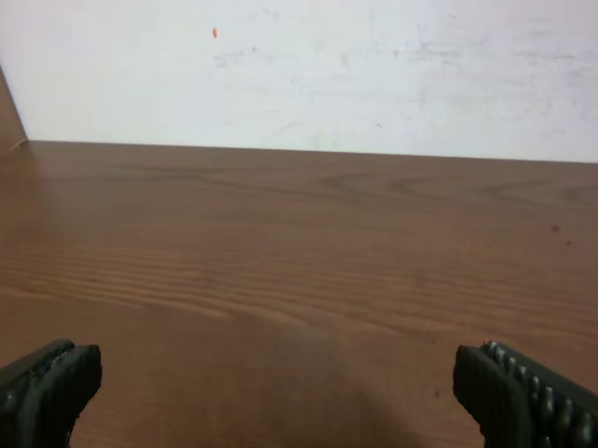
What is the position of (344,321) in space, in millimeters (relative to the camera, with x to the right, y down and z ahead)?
(37, 81, 337)

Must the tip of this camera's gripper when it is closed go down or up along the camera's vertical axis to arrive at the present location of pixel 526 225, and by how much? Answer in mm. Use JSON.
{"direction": "up", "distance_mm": 32}

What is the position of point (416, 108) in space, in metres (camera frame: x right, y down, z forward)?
(0.162, -0.160, 0.569)

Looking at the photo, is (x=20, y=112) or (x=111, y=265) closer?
(x=111, y=265)

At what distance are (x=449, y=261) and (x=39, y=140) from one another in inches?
26.38

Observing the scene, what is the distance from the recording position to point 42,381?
0.236 feet

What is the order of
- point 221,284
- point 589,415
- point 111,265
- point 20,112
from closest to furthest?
point 589,415 < point 221,284 < point 111,265 < point 20,112

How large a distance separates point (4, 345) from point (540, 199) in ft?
1.877

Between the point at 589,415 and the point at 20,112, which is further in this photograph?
the point at 20,112

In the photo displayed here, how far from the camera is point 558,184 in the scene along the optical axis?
1.713 ft

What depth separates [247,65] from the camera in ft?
1.844

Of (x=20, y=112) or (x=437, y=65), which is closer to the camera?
(x=437, y=65)

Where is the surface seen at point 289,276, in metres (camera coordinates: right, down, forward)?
(-0.010, 0.050, 0.386)

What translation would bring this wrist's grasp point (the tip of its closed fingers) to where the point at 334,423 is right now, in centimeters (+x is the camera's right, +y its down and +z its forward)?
(2.8, 9.6, 16.8)

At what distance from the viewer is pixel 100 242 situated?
1.441 feet

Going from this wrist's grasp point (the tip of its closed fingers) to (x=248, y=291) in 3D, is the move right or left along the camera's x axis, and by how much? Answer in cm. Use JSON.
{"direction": "left", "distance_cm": 4.1}

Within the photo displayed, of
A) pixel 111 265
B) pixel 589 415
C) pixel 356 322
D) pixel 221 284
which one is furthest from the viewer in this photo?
pixel 111 265

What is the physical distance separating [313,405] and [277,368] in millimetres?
39

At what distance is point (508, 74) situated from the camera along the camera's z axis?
0.533 m

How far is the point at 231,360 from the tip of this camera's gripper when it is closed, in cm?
22.6

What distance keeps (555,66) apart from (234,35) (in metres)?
0.416

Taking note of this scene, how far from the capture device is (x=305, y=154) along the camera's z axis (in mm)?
626

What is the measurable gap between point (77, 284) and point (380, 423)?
0.301 meters

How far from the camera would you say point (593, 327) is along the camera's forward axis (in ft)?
1.074

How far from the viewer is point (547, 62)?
1.714 feet

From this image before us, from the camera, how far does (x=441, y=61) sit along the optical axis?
53.4cm

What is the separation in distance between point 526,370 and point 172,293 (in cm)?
33.5
